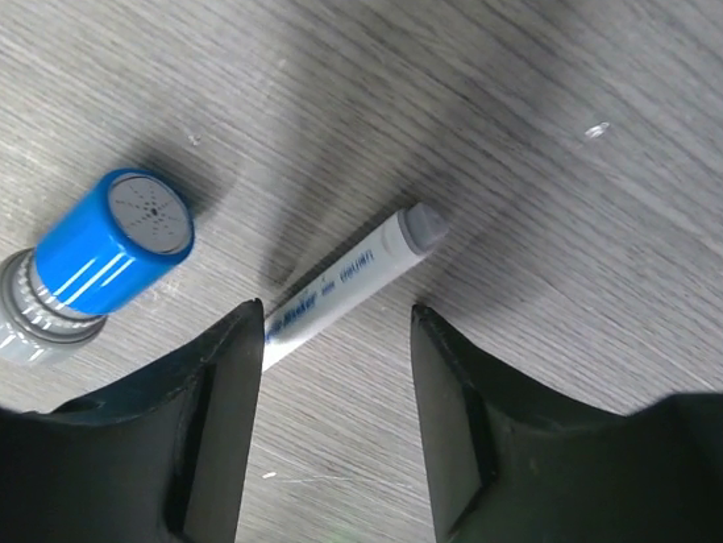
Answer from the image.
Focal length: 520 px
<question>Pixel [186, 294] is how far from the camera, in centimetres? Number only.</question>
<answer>16.0</answer>
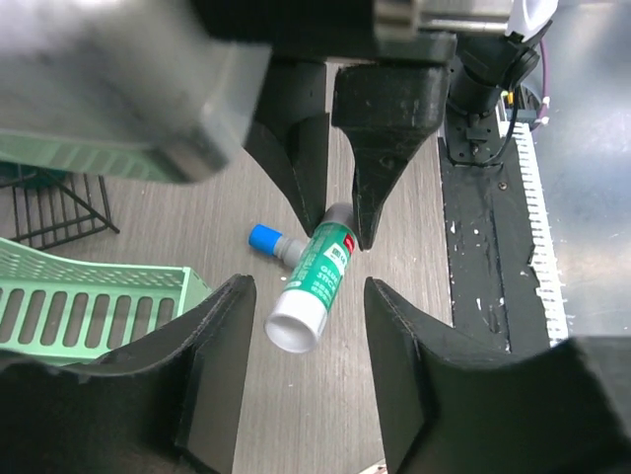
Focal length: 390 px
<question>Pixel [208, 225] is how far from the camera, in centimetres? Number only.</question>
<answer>46.0</answer>
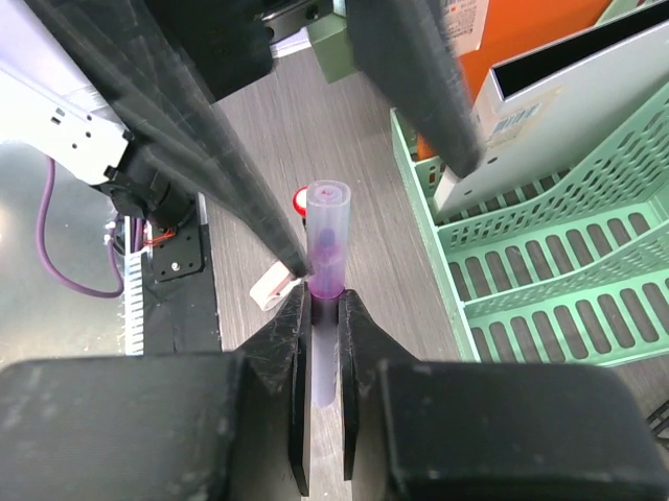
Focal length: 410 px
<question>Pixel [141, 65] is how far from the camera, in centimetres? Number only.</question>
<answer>9.2</answer>
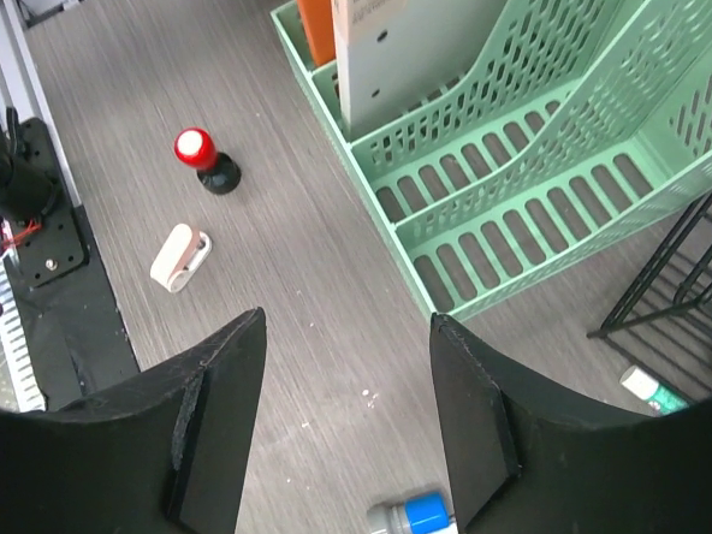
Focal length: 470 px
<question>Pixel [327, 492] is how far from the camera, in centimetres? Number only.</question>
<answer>40.9</answer>
